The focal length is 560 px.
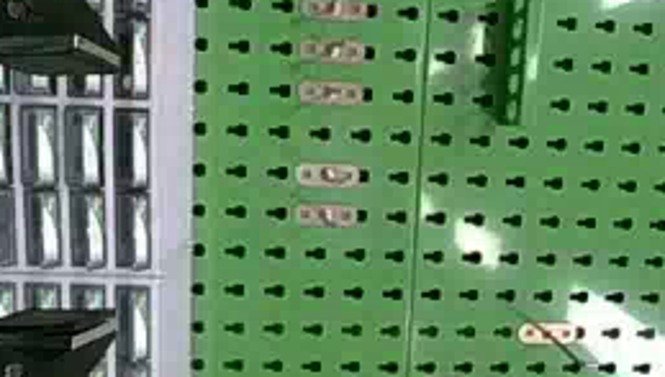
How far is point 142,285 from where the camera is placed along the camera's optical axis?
1.825ft

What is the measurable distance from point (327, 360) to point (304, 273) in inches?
4.87

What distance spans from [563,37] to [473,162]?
7.72 inches

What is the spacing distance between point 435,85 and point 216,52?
0.274 meters

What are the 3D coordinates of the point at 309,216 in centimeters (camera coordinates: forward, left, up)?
(71.2, 2.9, -3.6)

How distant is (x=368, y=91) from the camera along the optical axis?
70.4cm

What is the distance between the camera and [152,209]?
549mm

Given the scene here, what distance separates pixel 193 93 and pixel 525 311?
517 millimetres

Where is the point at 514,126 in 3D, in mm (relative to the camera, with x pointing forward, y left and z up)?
(706, -235, 79)

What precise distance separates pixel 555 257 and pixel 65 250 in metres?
0.588

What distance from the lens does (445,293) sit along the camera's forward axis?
2.397ft

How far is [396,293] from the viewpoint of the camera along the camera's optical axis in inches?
29.13

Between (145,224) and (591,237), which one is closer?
(145,224)

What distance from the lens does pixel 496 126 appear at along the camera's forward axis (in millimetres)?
704

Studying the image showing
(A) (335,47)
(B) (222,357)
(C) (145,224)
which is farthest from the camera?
(B) (222,357)

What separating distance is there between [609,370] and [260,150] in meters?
0.572

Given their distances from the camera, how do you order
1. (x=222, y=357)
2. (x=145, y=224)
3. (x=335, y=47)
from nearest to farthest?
(x=145, y=224) < (x=335, y=47) < (x=222, y=357)

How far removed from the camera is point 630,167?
71.5cm

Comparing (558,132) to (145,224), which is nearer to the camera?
(145,224)

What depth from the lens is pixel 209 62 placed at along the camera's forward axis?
68.8 cm

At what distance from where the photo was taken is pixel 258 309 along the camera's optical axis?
72.7 cm

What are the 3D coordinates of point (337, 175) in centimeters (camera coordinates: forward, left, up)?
(70.7, -0.7, 1.6)
